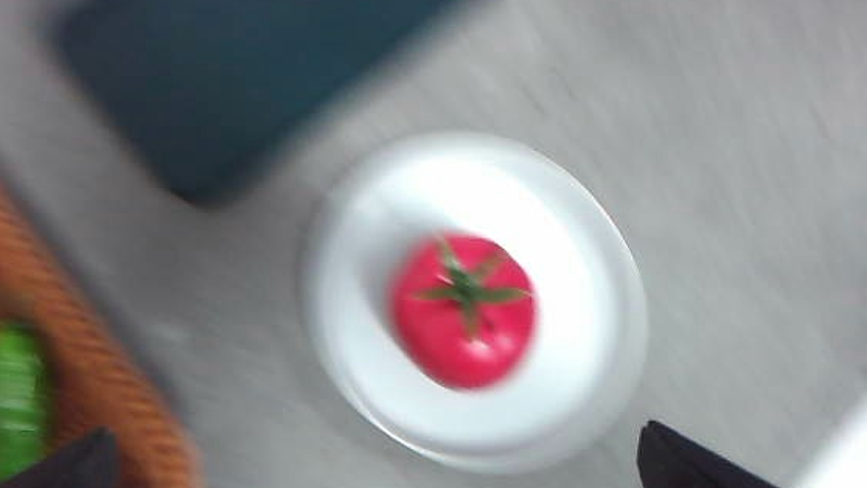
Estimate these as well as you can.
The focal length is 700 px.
Distance of the white plate seen at (485, 185) from the gripper fingertips, in inches? Round it. Number only.
13

Q: lateral offset of the green pepper seen at (13, 356) from the end effector's fingertips. (in inches) Round it. Number only. Positive means right.
-7

By how much should the gripper move forward to bring its tips level with the glossy red tomato seen at (460, 294), in inches? Round it. Number only.
9

hand lined up w/ the glossy red tomato seen at (460, 294) to within 2 inches? Return a boolean.
false

How far off is the green pepper seen at (13, 356) from whoever took this picture, in inches? Round it. Number only.
14

